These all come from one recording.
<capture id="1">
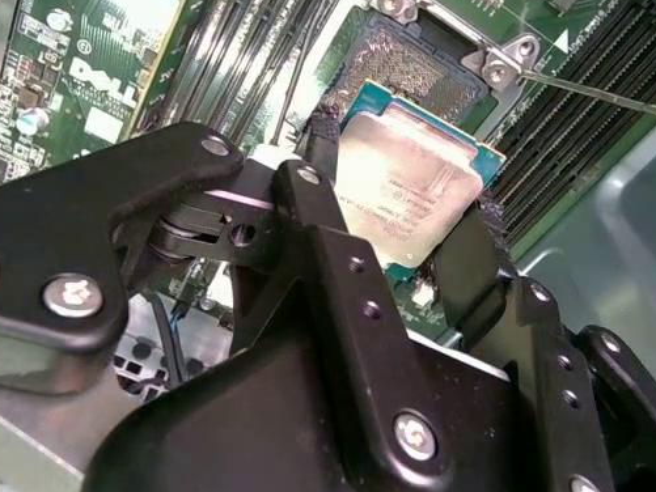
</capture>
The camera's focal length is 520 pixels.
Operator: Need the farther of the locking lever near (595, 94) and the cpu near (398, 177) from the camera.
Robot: The locking lever
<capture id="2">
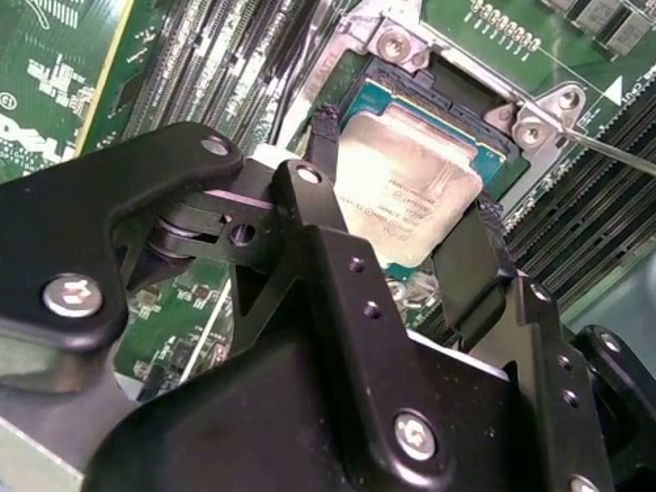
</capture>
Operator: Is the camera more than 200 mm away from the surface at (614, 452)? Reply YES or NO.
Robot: NO
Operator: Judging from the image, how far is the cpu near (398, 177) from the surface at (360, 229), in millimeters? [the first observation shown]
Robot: Around 20 mm
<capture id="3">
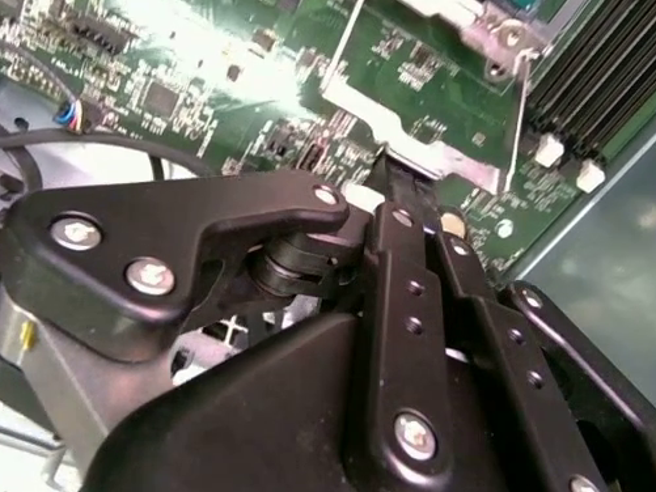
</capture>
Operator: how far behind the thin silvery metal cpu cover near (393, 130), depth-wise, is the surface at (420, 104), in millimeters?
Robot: Around 27 mm
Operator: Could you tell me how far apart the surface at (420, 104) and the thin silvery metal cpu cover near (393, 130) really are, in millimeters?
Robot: Around 34 mm
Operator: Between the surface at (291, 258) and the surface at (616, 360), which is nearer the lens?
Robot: The surface at (291, 258)
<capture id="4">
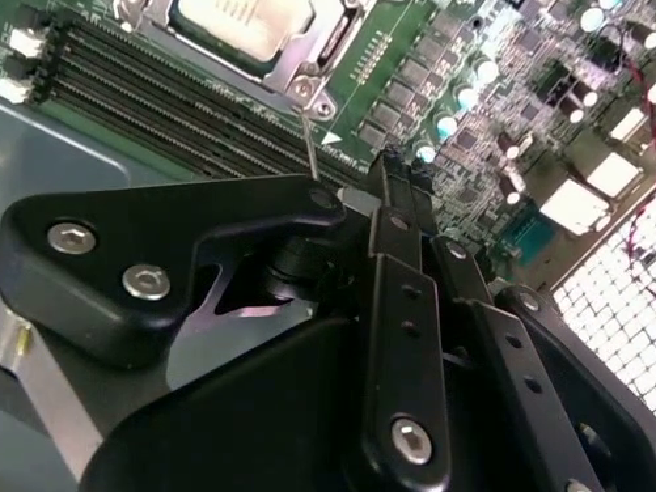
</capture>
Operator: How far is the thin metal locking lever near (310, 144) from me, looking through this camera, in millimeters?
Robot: Around 218 mm
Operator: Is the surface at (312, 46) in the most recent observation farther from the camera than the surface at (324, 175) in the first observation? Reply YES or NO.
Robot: YES
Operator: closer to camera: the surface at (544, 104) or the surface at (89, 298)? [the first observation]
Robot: The surface at (89, 298)
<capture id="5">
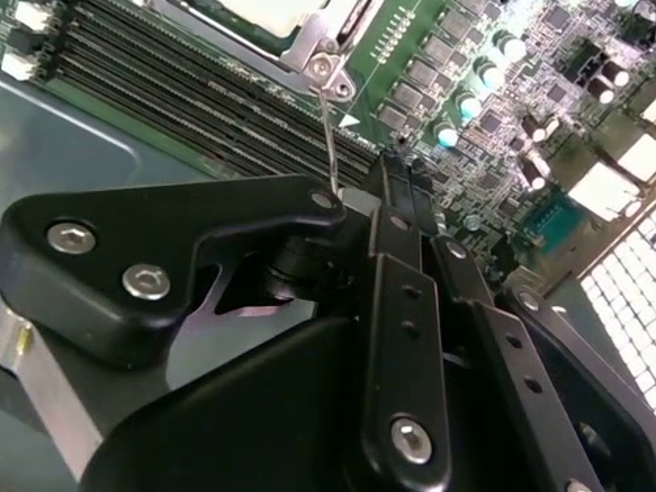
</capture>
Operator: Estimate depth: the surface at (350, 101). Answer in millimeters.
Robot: Around 205 mm
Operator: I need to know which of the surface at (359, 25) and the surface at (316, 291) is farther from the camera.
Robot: The surface at (359, 25)
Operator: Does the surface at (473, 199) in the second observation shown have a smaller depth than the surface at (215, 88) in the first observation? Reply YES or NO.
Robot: YES
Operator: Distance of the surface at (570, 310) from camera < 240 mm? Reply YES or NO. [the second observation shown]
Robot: YES
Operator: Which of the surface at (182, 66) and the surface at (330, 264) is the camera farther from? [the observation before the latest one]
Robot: The surface at (182, 66)
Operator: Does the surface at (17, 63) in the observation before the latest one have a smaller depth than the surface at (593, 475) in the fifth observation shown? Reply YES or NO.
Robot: NO
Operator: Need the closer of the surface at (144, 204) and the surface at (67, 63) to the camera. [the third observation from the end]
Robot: The surface at (144, 204)
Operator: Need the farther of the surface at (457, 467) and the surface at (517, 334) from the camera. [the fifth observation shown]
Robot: The surface at (517, 334)
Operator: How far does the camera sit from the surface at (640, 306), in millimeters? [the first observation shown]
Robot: Around 169 mm
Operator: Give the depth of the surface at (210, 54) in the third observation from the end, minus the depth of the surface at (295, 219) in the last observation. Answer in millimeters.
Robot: 82 mm
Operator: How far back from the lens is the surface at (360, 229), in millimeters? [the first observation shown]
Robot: Around 153 mm
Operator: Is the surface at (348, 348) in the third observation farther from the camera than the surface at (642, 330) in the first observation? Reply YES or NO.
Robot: NO
